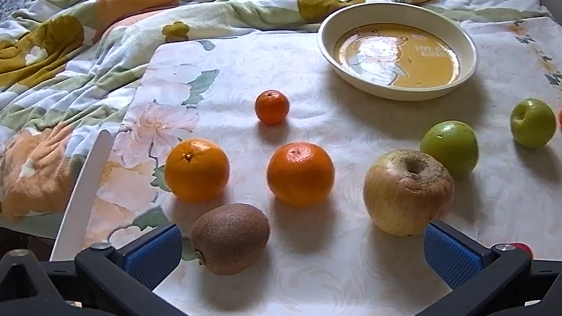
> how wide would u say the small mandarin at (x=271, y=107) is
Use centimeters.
3.5 centimeters
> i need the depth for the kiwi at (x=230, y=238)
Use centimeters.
26.5 centimeters
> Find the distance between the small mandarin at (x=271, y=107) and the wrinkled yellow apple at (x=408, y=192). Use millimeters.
174 millimeters
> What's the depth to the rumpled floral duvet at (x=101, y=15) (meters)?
0.875 meters
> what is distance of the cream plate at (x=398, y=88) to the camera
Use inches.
14.6 inches
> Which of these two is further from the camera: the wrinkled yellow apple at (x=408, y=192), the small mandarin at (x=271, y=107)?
the small mandarin
